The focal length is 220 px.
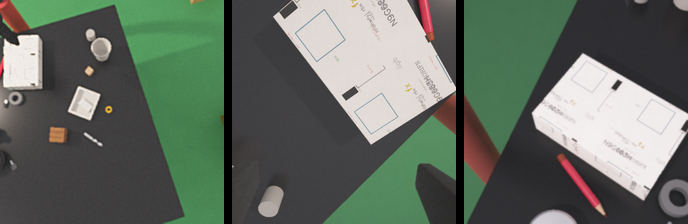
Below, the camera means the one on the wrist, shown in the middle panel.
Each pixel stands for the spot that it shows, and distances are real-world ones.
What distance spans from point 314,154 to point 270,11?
10.20 inches

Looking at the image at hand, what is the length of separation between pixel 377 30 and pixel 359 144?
0.21m

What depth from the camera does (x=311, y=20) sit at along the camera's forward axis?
0.28 meters

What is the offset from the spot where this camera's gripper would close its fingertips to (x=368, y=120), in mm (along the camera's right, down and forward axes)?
(40, -11, 240)

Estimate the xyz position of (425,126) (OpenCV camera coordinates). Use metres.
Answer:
(0.469, 0.081, 1.248)

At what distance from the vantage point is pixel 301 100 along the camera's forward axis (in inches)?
14.93

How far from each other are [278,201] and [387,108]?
0.28 meters

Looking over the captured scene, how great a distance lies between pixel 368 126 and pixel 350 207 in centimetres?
125.2

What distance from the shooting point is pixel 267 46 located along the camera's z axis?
34.7 cm

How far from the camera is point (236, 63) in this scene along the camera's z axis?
1.163ft

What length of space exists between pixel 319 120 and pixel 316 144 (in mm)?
47

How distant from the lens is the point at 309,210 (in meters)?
0.46

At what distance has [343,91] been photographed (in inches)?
12.21

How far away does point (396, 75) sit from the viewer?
305 millimetres

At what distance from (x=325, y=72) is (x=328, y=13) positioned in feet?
0.25

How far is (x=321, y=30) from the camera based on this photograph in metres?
0.28

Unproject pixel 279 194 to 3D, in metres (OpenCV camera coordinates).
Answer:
(-0.128, 0.163, 0.425)

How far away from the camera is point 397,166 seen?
4.375 ft

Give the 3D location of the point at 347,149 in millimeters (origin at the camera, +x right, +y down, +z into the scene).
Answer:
(7, 71, 414)
